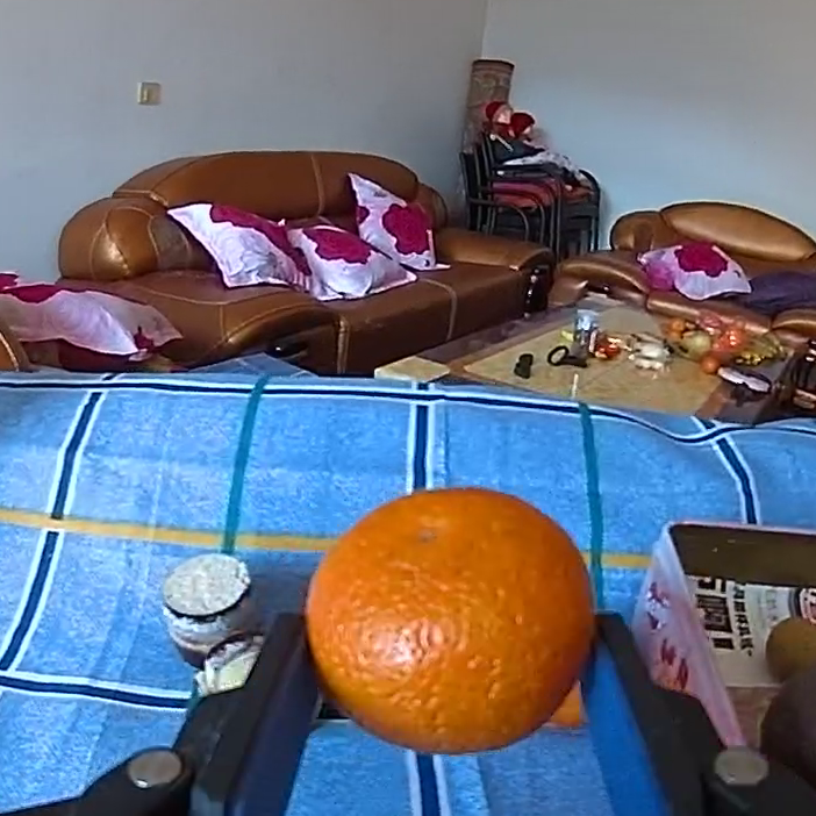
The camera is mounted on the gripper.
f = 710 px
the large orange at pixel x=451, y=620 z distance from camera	9.9 cm
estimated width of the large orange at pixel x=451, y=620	4.4 cm
